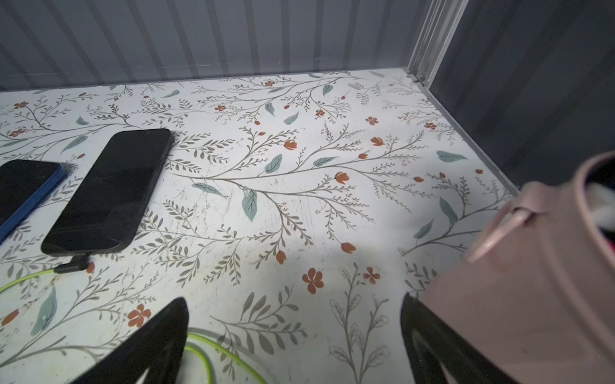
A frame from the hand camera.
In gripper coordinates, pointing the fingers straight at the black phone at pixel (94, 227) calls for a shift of 179 mm to the left and 25 mm down.
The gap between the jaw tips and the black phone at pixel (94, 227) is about 202 mm.
